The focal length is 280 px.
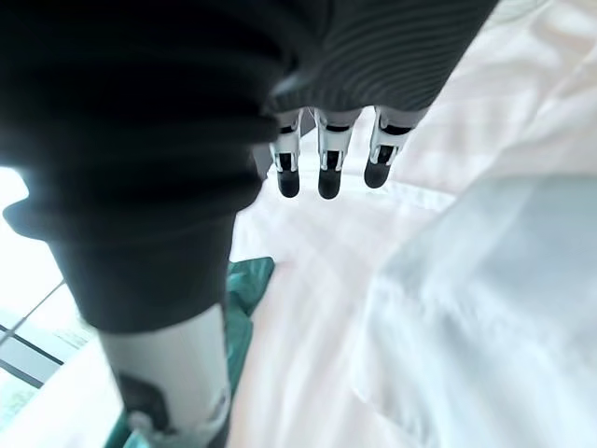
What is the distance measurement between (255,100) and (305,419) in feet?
1.070

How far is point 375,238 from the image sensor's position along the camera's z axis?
0.396 metres

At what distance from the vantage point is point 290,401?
31.9 cm

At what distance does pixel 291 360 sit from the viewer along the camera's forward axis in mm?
352

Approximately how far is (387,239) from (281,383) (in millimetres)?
229

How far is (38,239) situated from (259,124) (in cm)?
4.8

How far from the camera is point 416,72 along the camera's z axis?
3.32 inches

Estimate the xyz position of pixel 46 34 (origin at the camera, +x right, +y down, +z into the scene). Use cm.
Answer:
(-3.5, -2.8, 3.9)

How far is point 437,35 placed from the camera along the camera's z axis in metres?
0.072

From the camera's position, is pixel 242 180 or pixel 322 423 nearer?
pixel 242 180

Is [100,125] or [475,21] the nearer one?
[100,125]

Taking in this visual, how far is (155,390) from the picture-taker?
68 millimetres

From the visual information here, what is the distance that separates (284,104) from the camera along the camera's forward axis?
0.301 ft

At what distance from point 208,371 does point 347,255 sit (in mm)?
353

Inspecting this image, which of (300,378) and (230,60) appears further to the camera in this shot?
(300,378)

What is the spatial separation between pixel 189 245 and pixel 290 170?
0.423 ft

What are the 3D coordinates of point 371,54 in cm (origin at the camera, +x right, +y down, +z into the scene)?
(2.1, -4.6, 7.2)

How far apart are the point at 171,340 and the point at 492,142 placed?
448mm

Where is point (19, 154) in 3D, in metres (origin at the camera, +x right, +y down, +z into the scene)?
(-0.044, -0.013, 0.045)

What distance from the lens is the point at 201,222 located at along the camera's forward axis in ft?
0.192

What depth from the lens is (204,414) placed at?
7.4 cm

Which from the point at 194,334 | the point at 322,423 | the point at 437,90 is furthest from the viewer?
the point at 322,423

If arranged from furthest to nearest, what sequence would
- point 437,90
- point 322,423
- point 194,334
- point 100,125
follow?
point 322,423 → point 437,90 → point 194,334 → point 100,125
